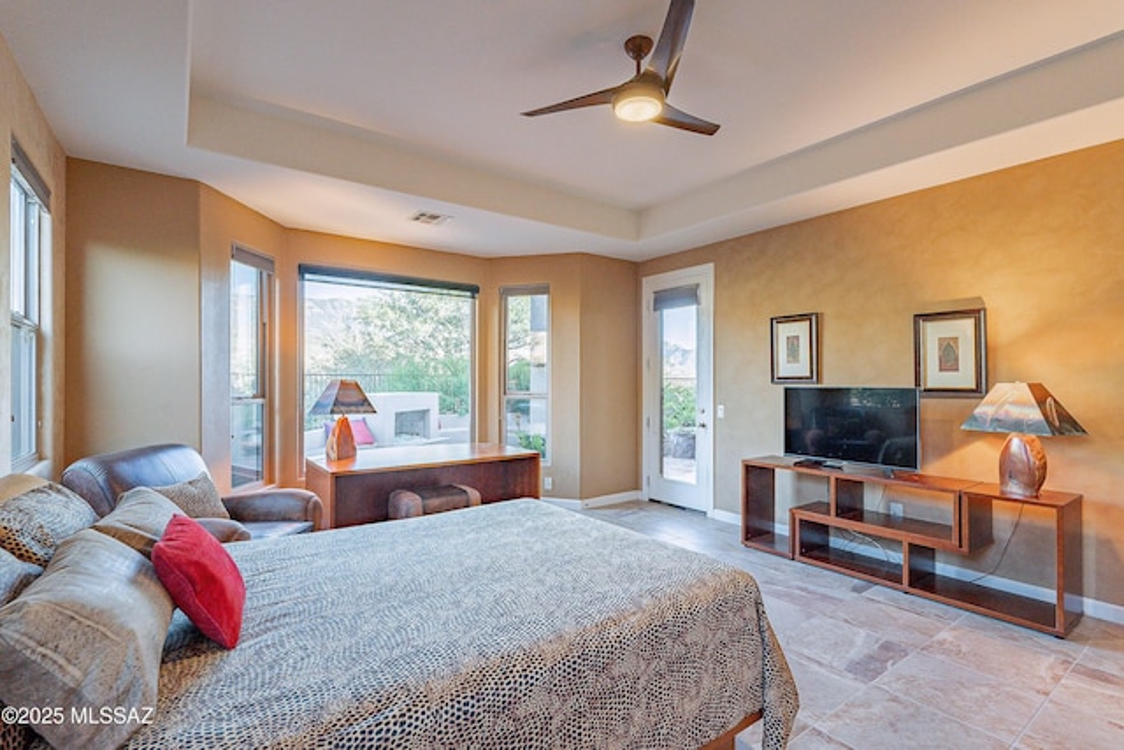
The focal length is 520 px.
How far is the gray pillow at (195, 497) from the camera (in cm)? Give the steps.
Edges: (151, 487), (230, 518)
True size ~ 42.7 cm
Size in the image = sqrt((230 - 151)**2 + (518 - 487)**2) = 85 px
Depth = focal length * true size / size in the image = 520 * 42.7 / 85 = 261.2 cm
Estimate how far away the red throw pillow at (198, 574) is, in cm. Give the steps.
Edges: (153, 545), (240, 637)
True size ~ 32.6 cm
Size in the image = sqrt((240 - 153)**2 + (637 - 545)**2) = 127 px
Depth = focal length * true size / size in the image = 520 * 32.6 / 127 = 133.5 cm
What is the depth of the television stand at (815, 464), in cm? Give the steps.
Edges: (793, 462), (842, 465)
True size ~ 37.3 cm
Size in the image = sqrt((842 - 793)**2 + (465 - 462)**2) = 49 px
Depth = focal length * true size / size in the image = 520 * 37.3 / 49 = 395.8 cm
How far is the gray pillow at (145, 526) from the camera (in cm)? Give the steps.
Edges: (159, 492), (118, 541)
True size ~ 19.4 cm
Size in the image = sqrt((159 - 118)**2 + (541 - 492)**2) = 64 px
Depth = focal length * true size / size in the image = 520 * 19.4 / 64 = 157.6 cm
